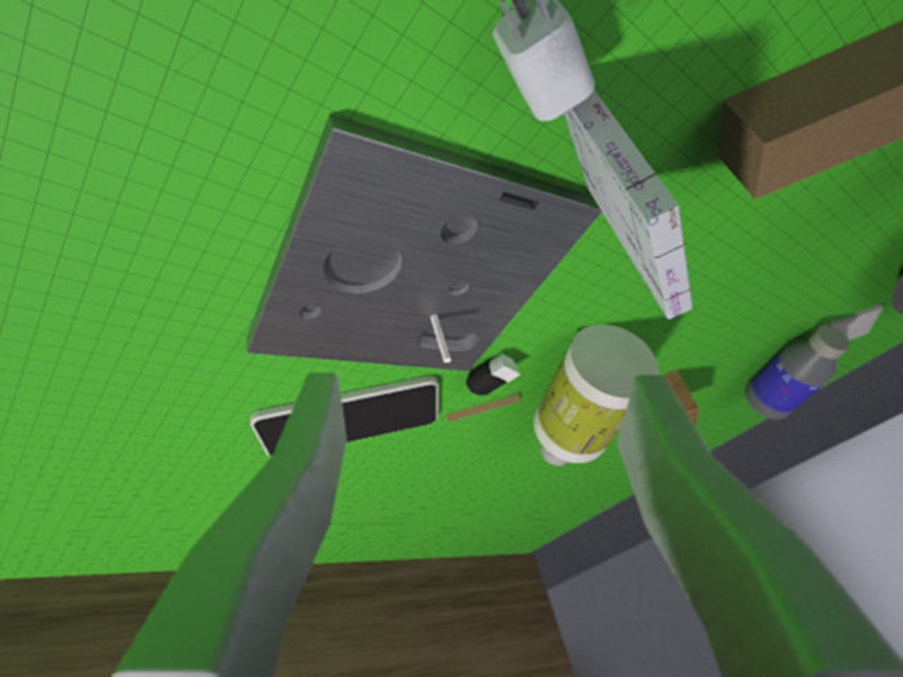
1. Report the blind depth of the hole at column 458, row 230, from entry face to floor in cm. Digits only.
0.7
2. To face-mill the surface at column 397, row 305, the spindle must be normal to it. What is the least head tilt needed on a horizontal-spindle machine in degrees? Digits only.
90
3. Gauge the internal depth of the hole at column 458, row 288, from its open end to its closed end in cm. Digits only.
0.3
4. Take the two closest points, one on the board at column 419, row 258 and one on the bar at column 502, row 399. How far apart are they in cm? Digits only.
7.9
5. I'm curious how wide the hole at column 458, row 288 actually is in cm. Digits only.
1.3
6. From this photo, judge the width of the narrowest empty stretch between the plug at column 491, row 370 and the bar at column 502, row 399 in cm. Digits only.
4.2
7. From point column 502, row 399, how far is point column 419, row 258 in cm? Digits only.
22.0
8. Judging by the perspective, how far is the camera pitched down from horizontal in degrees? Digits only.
35
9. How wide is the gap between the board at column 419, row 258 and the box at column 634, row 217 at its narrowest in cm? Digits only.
0.4
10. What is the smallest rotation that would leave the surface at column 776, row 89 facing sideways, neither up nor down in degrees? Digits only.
0
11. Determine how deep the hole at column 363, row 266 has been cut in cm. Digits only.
0.6
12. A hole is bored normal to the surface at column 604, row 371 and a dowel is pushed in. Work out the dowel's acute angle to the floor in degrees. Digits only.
0
